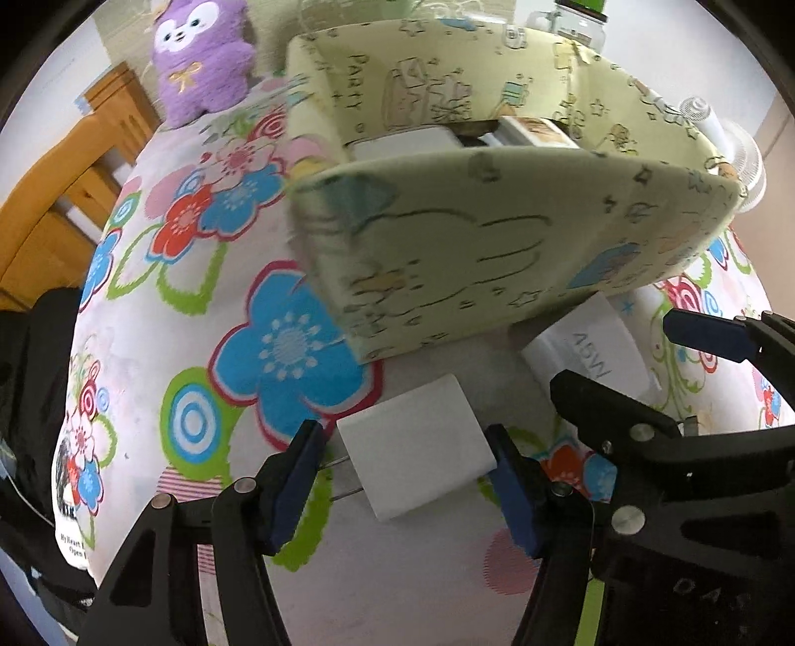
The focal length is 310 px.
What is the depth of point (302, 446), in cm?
9.5
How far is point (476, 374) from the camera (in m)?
0.13
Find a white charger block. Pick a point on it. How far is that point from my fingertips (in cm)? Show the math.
Where the fingertips would meet: pixel (399, 426), depth ≈ 13.1 cm
White charger block: pixel (415, 447), depth ≈ 9.7 cm
Ahead = object depth - fingertip depth = 9.7 - 13.1 = -3.4 cm
Right of the fingertips ≈ 0.5 cm
Down from the fingertips ≈ -0.1 cm
Distance = √(ahead² + right² + down²) = √((-3.4)² + 0.5² + (-0.1)²) = 3.4 cm
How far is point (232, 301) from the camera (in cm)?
14.4
